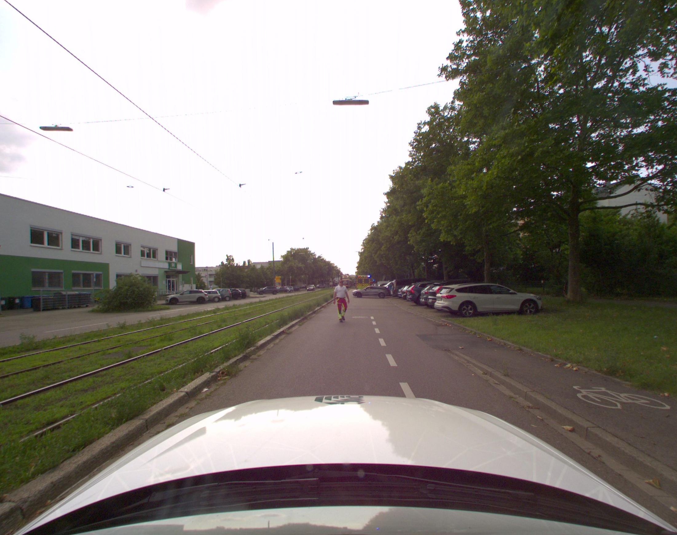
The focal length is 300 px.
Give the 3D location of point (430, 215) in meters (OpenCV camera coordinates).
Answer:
(4.68, -2.59, 15.41)

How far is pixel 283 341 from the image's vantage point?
7829mm

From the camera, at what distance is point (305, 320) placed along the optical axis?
12.5m

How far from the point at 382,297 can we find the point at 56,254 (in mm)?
32884

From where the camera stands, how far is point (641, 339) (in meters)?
6.19

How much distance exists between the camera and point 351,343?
764 cm

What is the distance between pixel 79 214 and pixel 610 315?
41.6 metres

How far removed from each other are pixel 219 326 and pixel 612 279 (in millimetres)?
24174

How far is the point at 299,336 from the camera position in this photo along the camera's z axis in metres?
8.69

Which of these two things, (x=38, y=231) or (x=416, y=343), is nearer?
(x=416, y=343)

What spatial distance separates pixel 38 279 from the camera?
86.3 feet

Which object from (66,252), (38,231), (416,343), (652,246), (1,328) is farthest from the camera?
(66,252)

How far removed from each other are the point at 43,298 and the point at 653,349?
33.1 metres

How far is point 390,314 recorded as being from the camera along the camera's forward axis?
15219 mm

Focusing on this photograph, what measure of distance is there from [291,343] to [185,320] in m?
8.99

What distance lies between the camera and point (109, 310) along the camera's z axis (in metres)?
22.1

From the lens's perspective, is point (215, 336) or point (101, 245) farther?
point (101, 245)

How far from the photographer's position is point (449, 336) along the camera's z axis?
27.8 ft

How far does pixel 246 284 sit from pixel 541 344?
63790 mm

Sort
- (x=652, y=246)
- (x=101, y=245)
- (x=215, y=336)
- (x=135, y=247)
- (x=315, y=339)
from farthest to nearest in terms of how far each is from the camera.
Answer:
(x=135, y=247) > (x=101, y=245) > (x=652, y=246) > (x=215, y=336) > (x=315, y=339)

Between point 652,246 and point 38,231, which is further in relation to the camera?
point 38,231

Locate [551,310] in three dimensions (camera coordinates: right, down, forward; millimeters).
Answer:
(9158, 1848, 12875)

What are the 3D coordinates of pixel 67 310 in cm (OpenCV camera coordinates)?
(-2193, 346, 2376)
